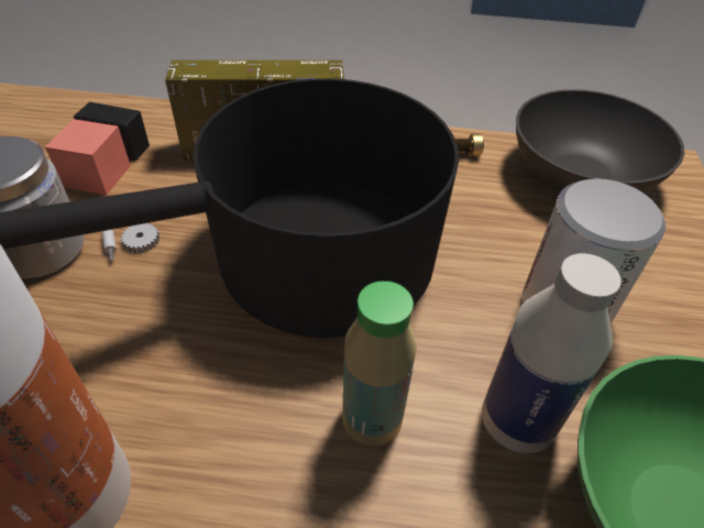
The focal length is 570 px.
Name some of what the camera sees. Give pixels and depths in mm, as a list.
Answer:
- bottle (551, 355): 314 mm
- gear (140, 238): 511 mm
- cube (88, 156): 529 mm

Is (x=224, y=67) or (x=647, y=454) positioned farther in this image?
(x=224, y=67)

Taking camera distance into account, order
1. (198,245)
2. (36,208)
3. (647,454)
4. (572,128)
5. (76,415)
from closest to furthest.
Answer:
(76,415), (36,208), (647,454), (198,245), (572,128)

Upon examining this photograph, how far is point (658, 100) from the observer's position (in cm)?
248.4

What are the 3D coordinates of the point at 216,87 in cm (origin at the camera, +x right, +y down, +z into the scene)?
(-12.9, -16.8, 54.2)

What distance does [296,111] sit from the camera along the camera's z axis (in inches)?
20.31

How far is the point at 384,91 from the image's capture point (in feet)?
1.62

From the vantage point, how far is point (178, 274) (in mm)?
492

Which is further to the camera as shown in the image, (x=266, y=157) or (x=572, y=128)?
(x=572, y=128)

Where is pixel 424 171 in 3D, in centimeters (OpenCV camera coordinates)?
(6.4, -8.3, 50.6)

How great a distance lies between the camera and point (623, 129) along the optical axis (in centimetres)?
61.6

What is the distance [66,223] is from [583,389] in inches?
12.95

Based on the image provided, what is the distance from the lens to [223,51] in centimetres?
267.6

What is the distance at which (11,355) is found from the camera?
23.1 cm

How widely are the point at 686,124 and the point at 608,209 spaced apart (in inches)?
93.03

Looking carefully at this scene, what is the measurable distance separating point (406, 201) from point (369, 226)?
4.6cm

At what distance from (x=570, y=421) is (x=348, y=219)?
0.26 m

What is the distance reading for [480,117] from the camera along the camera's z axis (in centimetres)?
235.2
